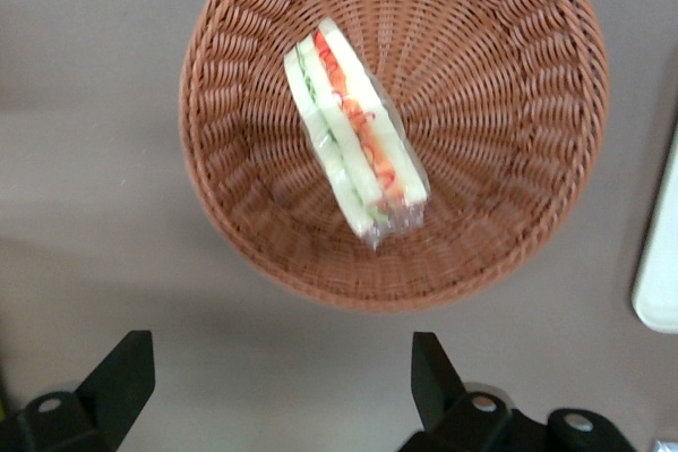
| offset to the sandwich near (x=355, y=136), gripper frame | 1.4 inches to the right; 2.8 inches up; 4.4 inches forward |
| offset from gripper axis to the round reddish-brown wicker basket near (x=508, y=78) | 6.1 inches to the right; 4.4 inches up |
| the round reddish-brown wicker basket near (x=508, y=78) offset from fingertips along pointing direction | 7.2 inches |
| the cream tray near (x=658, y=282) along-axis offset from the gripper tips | 8.6 inches |
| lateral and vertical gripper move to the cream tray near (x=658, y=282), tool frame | 12.5 inches to the right; 2.4 inches down |
